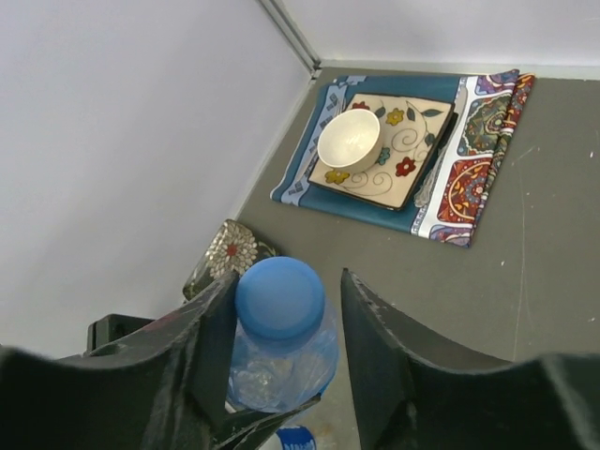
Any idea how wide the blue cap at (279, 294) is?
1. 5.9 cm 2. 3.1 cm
2
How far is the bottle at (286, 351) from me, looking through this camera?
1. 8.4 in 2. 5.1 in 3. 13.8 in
2
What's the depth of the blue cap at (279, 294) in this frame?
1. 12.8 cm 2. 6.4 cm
1
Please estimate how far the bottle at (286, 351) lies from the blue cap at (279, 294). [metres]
0.021 m
